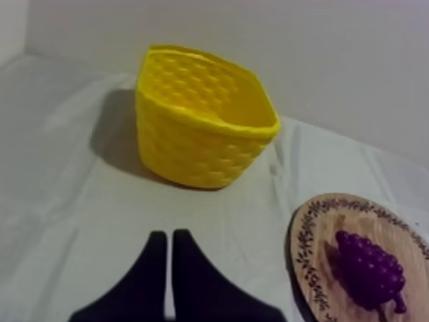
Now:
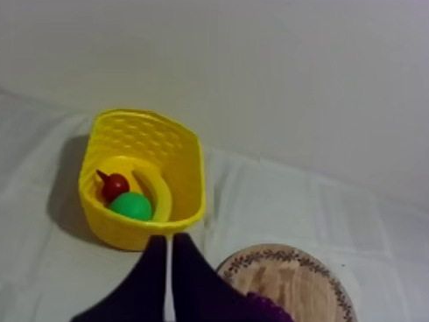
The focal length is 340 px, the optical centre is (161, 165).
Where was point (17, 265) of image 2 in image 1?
[49, 194]
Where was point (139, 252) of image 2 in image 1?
[203, 190]
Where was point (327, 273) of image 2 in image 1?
[406, 227]
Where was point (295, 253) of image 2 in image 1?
[370, 204]
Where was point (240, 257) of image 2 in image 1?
[316, 202]
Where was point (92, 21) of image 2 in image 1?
out of view
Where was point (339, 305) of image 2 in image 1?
[426, 259]
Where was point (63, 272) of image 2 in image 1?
[109, 204]
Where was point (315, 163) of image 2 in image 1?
[367, 128]
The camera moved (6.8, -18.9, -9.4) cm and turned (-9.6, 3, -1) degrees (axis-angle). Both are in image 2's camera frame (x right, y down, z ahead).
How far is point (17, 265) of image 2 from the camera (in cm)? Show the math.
Match in image 1: (49, 194)
Lens distortion: too large to triangulate
Depth by eye: about 47.8 cm
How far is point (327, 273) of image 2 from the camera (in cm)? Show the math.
Match in image 1: (406, 227)
Lens distortion: too large to triangulate
Depth by eye: about 61.6 cm
